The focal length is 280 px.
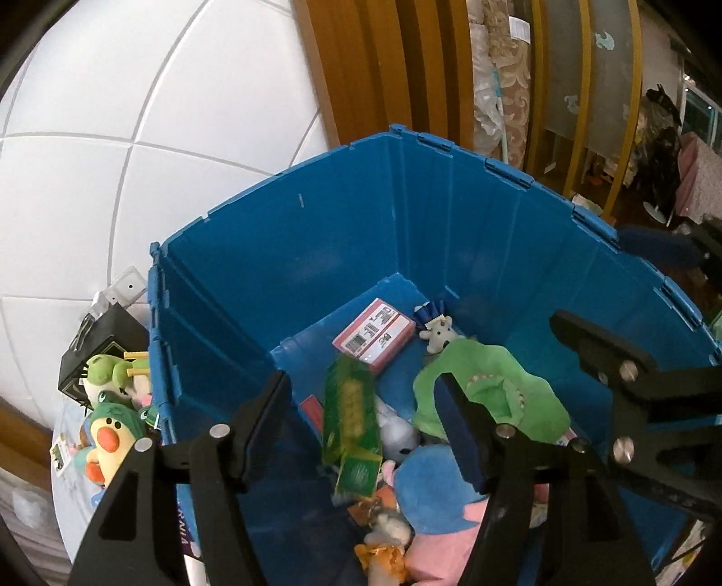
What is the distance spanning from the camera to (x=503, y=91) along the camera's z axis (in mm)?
635

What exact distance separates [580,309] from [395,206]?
33.8 cm

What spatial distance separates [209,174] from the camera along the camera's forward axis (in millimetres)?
533

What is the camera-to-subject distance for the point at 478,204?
304 mm

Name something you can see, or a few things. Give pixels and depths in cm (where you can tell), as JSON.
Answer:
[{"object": "blue bin", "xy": [280, 253], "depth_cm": 40.5}, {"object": "duck toy", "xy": [108, 444]}]

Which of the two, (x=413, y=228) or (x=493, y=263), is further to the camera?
(x=413, y=228)

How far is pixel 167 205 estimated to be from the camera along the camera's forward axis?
509 mm

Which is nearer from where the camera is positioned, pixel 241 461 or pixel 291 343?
pixel 241 461

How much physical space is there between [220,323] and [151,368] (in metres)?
0.20

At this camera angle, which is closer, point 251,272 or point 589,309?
point 589,309

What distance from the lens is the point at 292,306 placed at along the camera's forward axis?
1.578ft

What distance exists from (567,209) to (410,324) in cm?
29.6

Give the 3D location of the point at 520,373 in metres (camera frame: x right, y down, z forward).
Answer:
(0.232, 0.100, 0.345)

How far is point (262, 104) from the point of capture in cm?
49.6

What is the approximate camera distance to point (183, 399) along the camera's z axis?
164 mm

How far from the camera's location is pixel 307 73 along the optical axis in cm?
49.4

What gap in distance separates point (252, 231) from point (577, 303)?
1.374 ft

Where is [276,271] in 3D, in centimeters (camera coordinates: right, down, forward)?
(-12.9, -5.2, 42.0)
